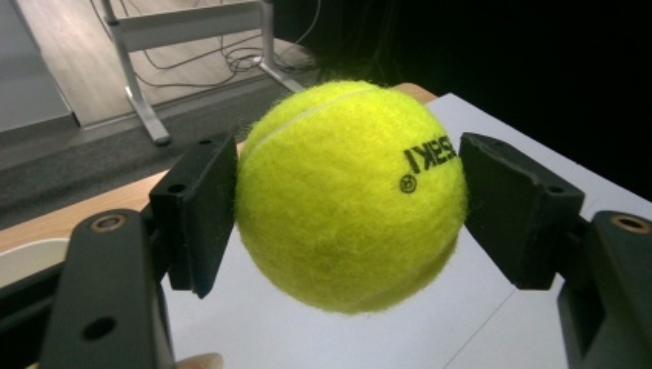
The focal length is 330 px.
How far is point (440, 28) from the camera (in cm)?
143.5
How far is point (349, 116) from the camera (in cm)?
8.7
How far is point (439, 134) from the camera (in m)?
0.10
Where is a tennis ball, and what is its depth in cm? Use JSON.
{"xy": [351, 186], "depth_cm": 8.3}
